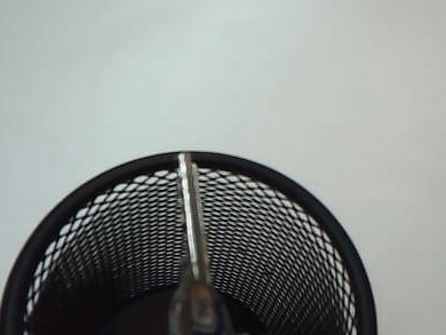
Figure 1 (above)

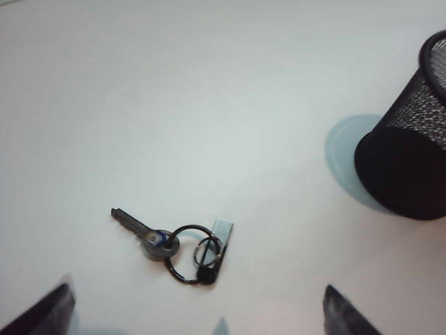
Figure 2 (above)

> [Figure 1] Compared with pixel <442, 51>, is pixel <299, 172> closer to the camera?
Yep
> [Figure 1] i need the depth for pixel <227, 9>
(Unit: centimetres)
It's roughly 33.9 cm from the lens.
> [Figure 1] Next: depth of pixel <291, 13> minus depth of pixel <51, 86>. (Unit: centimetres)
Looks like 6.1 cm.
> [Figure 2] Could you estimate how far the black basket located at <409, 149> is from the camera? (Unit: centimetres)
It's 20.6 cm away.
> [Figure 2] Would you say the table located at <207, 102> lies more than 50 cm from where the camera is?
Nope
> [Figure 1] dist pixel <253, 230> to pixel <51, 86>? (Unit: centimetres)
The distance is about 16.5 cm.
